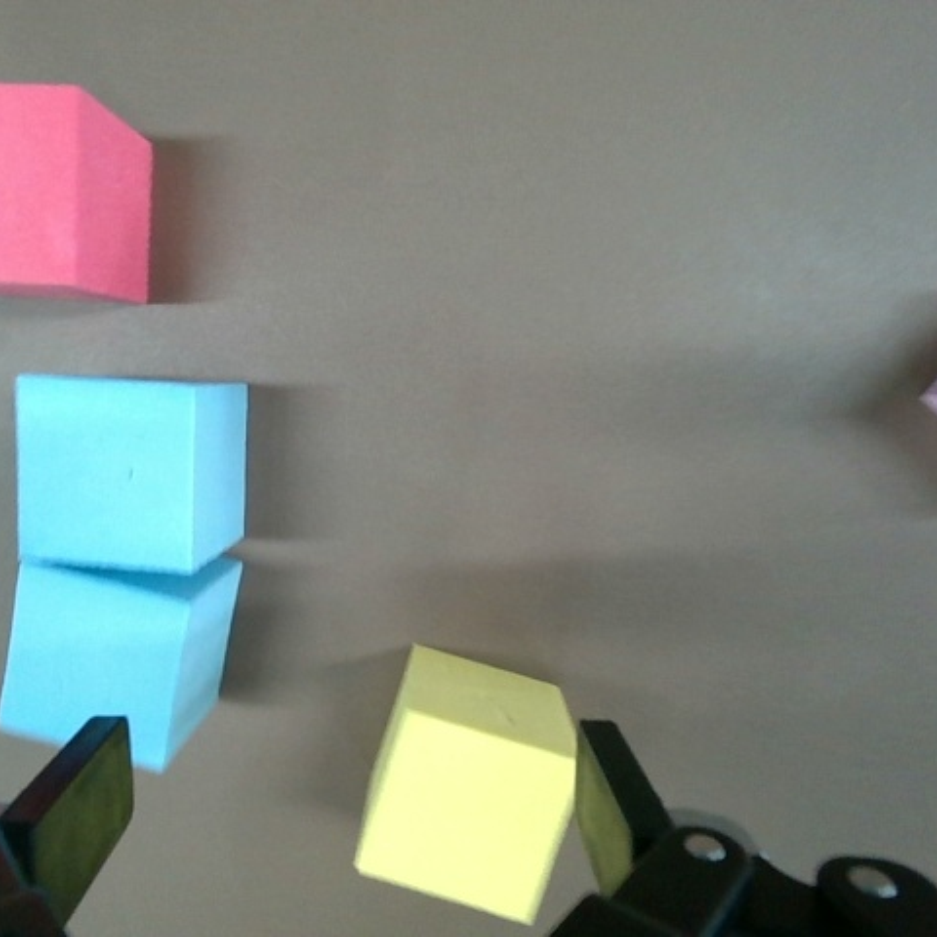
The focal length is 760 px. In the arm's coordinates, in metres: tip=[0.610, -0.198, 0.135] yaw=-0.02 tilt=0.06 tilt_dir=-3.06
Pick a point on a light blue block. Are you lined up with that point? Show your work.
Light blue block: pixel (131, 467)
Going straight down, the gripper lands at: (396, 598)
Offset right in the image ≈ -0.079 m
Offset up in the image ≈ 0.059 m
Image right, in the arm's axes = (cos(yaw), sin(yaw)) = (cos(-0.02), sin(-0.02)) = (1.000, -0.020)
Image up, in the arm's axes = (-sin(yaw), cos(yaw)) = (0.020, 1.000)
Move = offset right × image right + offset up × image up = -0.079 × (1.000, -0.020) + 0.059 × (0.020, 1.000) = (-0.078, 0.061) m
New position = tip + move = (0.610, -0.198) + (-0.078, 0.061) = (0.532, -0.137) m
Length of the move = √((-0.078)² + 0.061²) = 0.099 m
Lined up (within 0.02 m)? 0.099 ≥ 0.02, so no
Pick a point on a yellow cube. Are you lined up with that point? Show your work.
Yellow cube: pixel (469, 789)
Going straight down, the gripper lands at: (396, 598)
Offset right in the image ≈ 0.027 m
Offset up in the image ≈ -0.049 m
Image right, in the arm's axes = (cos(yaw), sin(yaw)) = (cos(-0.02), sin(-0.02)) = (1.000, -0.020)
Image up, in the arm's axes = (-sin(yaw), cos(yaw)) = (0.020, 1.000)
Move = offset right × image right + offset up × image up = 0.027 × (1.000, -0.020) + (-0.049) × (0.020, 1.000) = (0.026, -0.050) m
New position = tip + move = (0.610, -0.198) + (0.026, -0.050) = (0.636, -0.248) m
Length of the move = √(0.026² + (-0.050)²) = 0.056 m
Lined up (within 0.02 m)? 0.056 ≥ 0.02, so no
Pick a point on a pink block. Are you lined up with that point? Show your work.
Pink block: pixel (18, 184)
Going straight down, the gripper lands at: (396, 598)
Offset right in the image ≈ -0.109 m
Offset up in the image ≈ 0.148 m
Image right, in the arm's axes = (cos(yaw), sin(yaw)) = (cos(-0.02), sin(-0.02)) = (1.000, -0.020)
Image up, in the arm's axes = (-sin(yaw), cos(yaw)) = (0.020, 1.000)
Move = offset right × image right + offset up × image up = -0.109 × (1.000, -0.020) + 0.148 × (0.020, 1.000) = (-0.106, 0.150) m
New position = tip + move = (0.610, -0.198) + (-0.106, 0.150) = (0.504, -0.048) m
Length of the move = √((-0.106)² + 0.150²) = 0.184 m
Lined up (within 0.02 m)? 0.184 ≥ 0.02, so no
